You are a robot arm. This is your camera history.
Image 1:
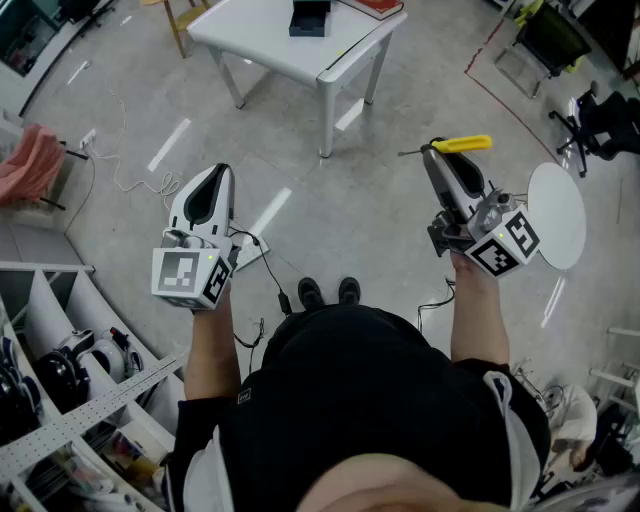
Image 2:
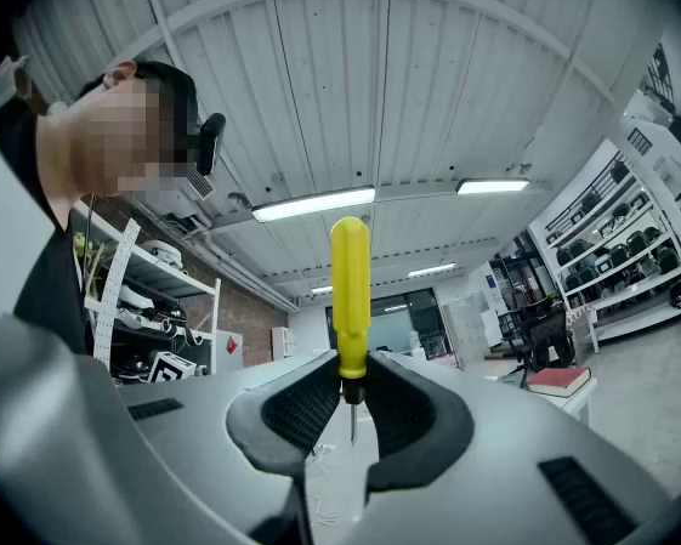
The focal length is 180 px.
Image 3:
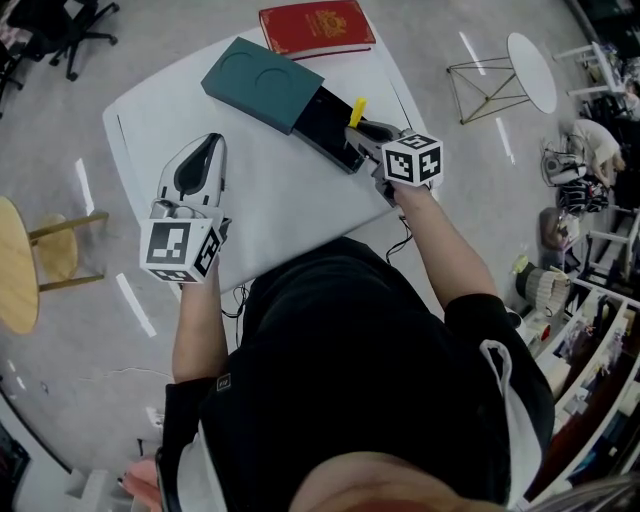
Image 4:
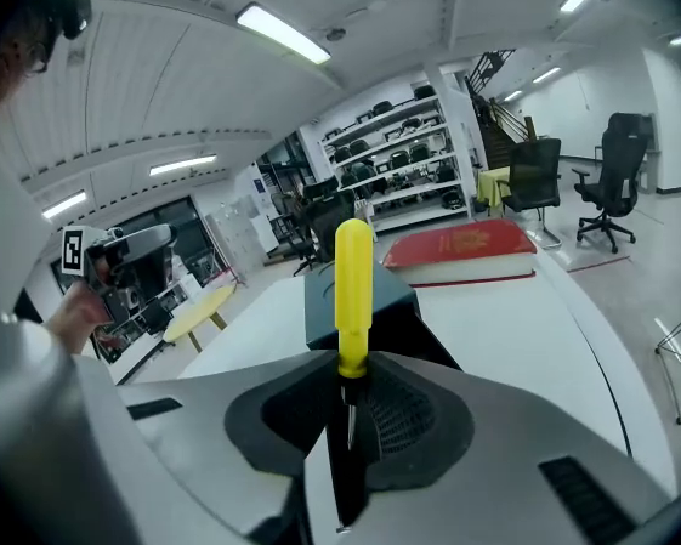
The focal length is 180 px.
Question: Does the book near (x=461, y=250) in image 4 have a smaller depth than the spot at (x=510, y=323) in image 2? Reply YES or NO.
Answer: YES.

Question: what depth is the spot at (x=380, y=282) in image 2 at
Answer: 5.39 metres.

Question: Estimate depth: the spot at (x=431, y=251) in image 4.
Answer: 0.33 metres.

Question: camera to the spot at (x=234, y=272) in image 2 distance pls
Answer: 2.76 metres.

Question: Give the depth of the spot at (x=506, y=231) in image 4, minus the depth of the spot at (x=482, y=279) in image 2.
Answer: -4.96 metres.

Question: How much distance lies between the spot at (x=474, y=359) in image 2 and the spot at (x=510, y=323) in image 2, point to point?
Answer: 1.98 metres.

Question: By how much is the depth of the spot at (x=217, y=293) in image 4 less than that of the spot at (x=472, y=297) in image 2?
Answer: 3.52 metres.

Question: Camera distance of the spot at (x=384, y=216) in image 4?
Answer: 3.59 metres.

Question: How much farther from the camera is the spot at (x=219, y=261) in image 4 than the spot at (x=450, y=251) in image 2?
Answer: 0.63 metres.

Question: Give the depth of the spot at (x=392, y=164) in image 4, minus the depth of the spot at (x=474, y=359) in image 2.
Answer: -1.53 metres.

